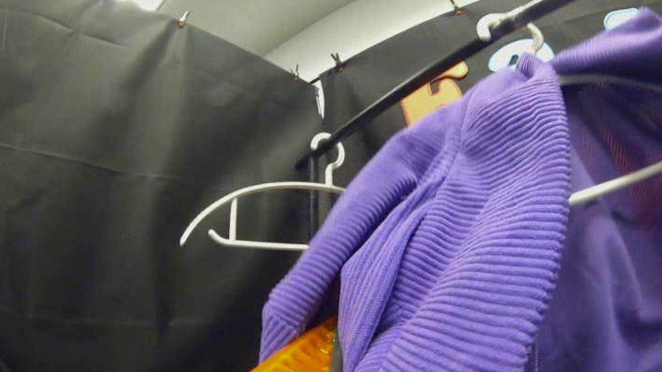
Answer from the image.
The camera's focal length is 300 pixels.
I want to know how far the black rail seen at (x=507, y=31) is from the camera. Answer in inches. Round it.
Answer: About 7 in.
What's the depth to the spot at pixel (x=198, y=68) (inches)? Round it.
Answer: About 31 in.
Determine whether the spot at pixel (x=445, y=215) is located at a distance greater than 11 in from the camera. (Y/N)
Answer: N.
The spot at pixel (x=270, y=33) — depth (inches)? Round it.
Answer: About 81 in.
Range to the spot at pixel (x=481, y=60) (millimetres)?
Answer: About 701 mm.
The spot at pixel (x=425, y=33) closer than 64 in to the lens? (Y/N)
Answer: Y.
